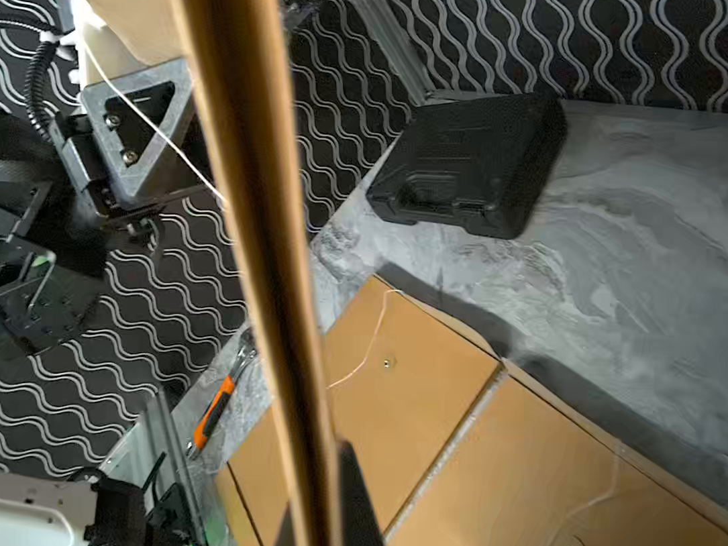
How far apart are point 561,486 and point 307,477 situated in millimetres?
399

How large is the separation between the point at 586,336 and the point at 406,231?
0.965 feet

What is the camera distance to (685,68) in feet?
1.686

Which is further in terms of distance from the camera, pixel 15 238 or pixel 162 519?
pixel 162 519

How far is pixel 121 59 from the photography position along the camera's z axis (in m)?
0.248

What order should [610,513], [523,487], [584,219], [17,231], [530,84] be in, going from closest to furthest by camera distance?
1. [17,231]
2. [610,513]
3. [523,487]
4. [584,219]
5. [530,84]

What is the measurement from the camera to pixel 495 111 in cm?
61.2

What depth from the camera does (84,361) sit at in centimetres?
72.4

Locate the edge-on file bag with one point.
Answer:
(243, 168)

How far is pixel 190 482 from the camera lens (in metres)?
0.657

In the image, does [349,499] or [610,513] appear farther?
[610,513]

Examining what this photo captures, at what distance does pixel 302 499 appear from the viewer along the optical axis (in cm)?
6.9

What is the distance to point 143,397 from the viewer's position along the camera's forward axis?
31.70 inches

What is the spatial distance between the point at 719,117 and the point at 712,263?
0.180m

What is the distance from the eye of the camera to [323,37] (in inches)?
30.04

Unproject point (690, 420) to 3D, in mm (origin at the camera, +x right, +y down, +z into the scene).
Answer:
(251, 103, 385)

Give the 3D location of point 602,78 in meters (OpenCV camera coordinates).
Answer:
(0.315, -0.244, 0.597)

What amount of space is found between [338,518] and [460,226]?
0.544 m
